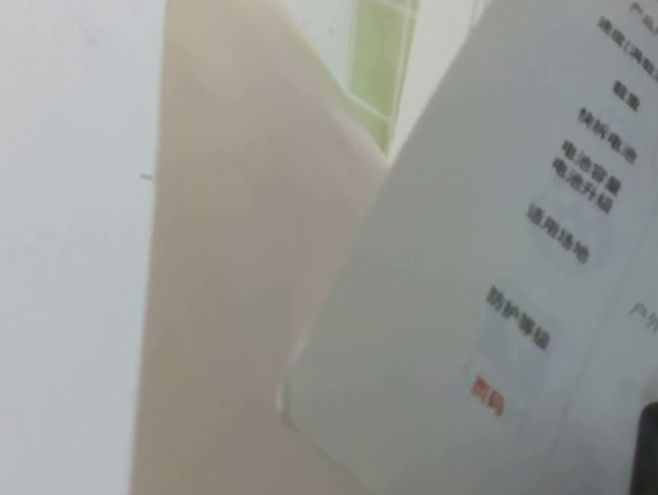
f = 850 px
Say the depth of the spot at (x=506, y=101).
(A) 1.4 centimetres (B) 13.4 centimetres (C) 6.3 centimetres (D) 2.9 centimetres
(B) 13.4 centimetres
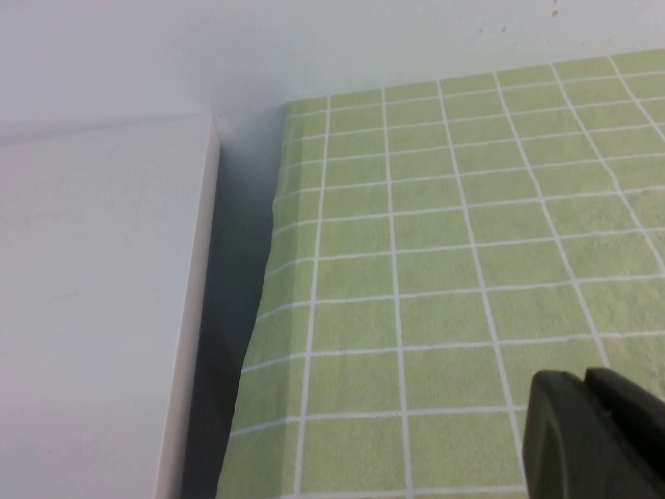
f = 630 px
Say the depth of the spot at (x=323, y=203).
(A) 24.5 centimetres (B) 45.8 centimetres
(B) 45.8 centimetres
